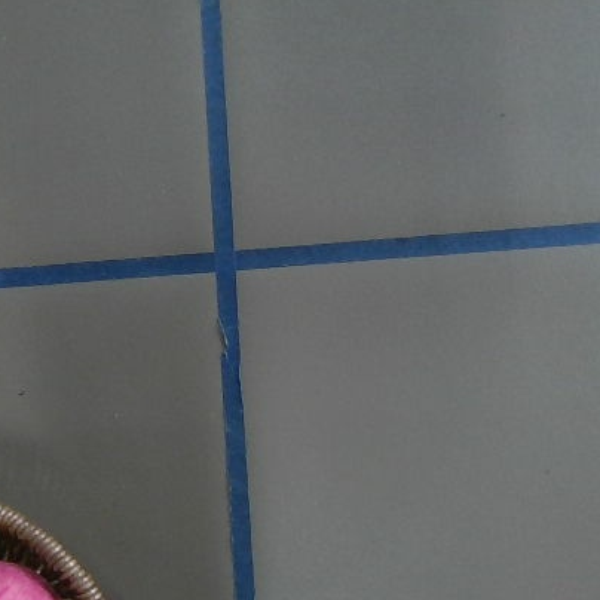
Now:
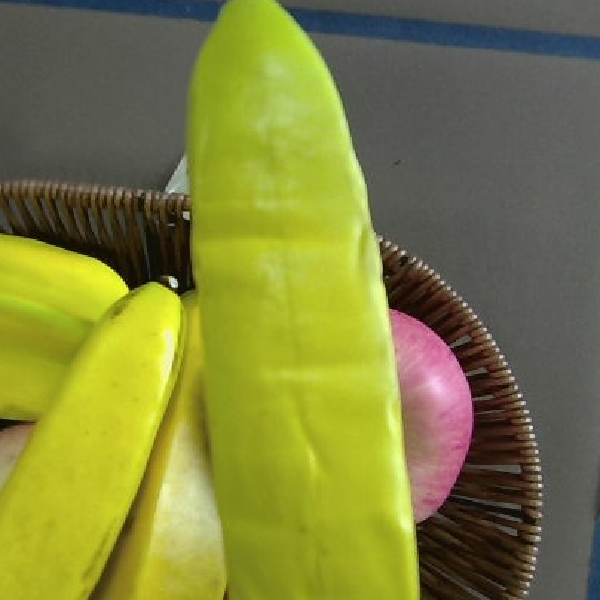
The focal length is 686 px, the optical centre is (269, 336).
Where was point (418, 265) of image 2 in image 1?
[2, 513]
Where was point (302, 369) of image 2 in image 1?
out of view
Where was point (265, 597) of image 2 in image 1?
out of view
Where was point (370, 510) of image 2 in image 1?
out of view
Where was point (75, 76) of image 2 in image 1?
out of view
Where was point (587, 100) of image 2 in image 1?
[168, 312]
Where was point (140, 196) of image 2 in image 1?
out of view
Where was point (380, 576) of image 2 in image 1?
out of view
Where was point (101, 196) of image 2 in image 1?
out of view
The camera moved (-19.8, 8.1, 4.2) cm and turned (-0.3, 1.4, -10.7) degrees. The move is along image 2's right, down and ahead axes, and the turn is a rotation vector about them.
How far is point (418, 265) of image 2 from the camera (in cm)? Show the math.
Match in image 1: (2, 513)
Lens distortion: small
Corrected for the turn = (2, 513) rotated by (0.3, -1.4, 10.7) degrees = (-45, 456)
Disparity in x = -45 - 418 = -463 px
Pixels from centre = -45 - 269 = -314 px
Depth = (focal length * move right - pixels from centre * move ahead) / disparity = (686 * (-19.8) - (-314) * 4.2) / (-463) = (-13582.8 - (-1318.8)) / (-463) = -12264 / (-463) = 26.5 cm
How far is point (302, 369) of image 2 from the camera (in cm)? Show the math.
Match in image 1: out of view, so can't triangulate
Depth ≈ 13.3 cm
